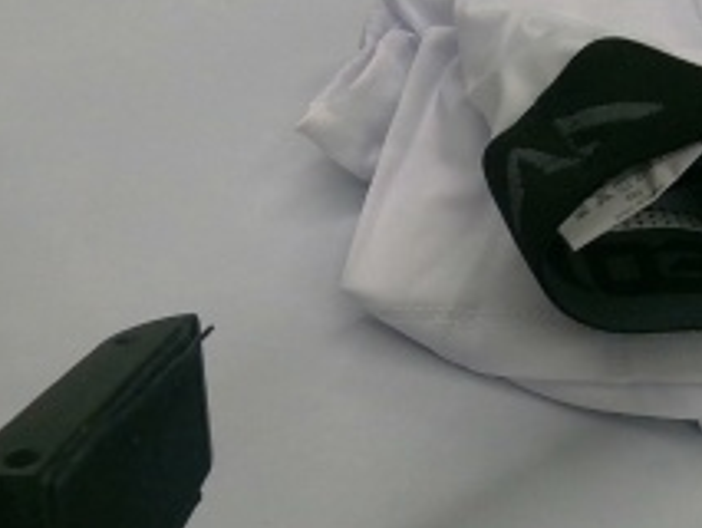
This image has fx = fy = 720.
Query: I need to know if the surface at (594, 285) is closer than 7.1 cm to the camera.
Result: no
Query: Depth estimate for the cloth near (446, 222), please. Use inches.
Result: 7.3 in
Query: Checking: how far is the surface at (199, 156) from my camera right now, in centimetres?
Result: 23.3 cm
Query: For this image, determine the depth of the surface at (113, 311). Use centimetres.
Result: 19.0 cm
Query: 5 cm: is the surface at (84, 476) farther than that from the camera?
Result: yes
